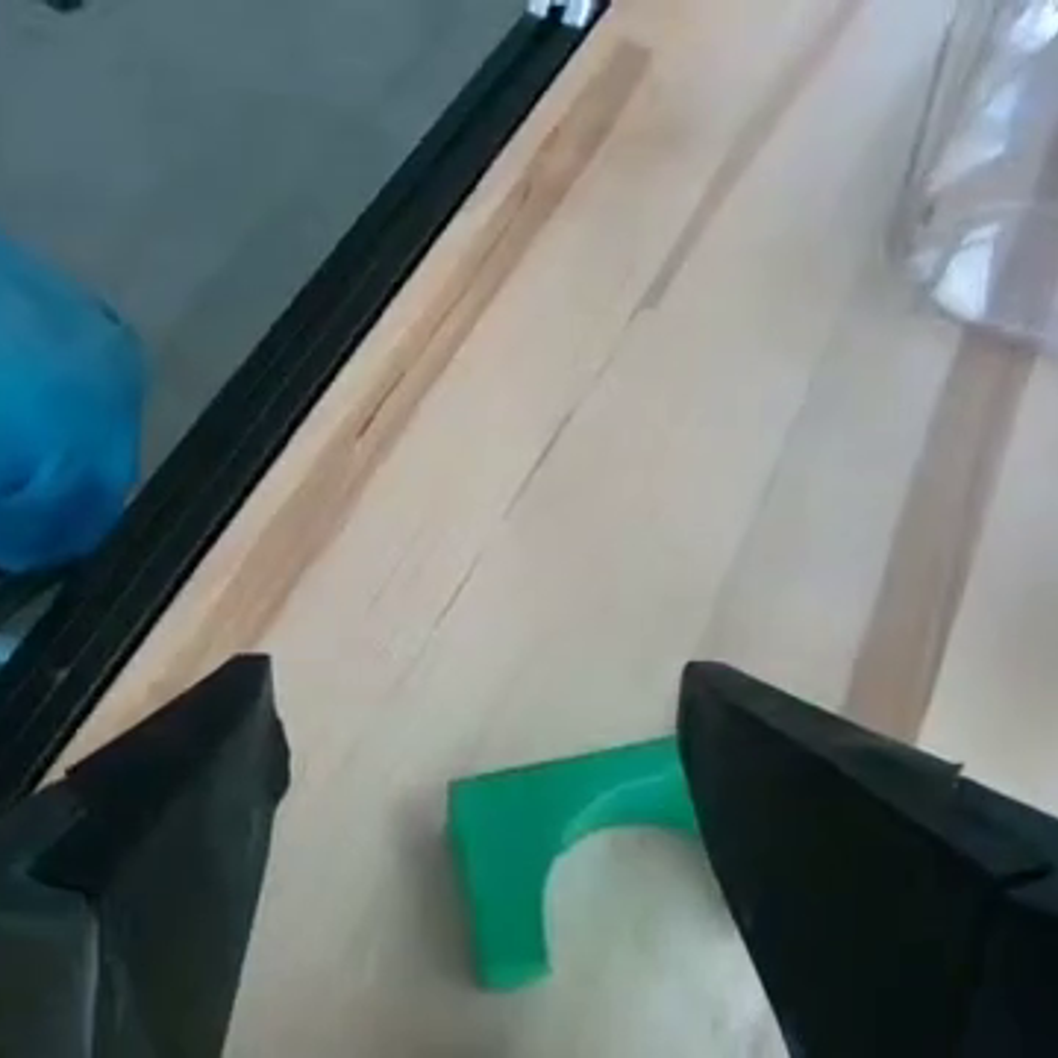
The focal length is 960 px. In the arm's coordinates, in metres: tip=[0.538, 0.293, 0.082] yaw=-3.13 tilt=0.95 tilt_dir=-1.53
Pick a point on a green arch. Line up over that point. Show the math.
Green arch: pixel (559, 847)
Spot straight below the gripper: (475, 835)
Offset right in the picture ≈ 0.013 m
Offset up in the picture ≈ -0.001 m
Picture right, in the arm's axes = (cos(yaw), sin(yaw)) = (cos(-3.13), sin(-3.13)) = (-1.000, -0.012)
Picture up, in the arm's axes = (-sin(yaw), cos(yaw)) = (0.012, -1.000)
Move = offset right × picture right + offset up × picture up = 0.013 × (-1.000, -0.012) + (-0.001) × (0.012, -1.000) = (-0.013, 0.001) m
New position = tip + move = (0.538, 0.293) + (-0.013, 0.001) = (0.525, 0.294) m
Length of the move = √((-0.013)² + 0.001²) = 0.013 m
Lined up already (within 0.02 m)? 0.013 < 0.02, so yes
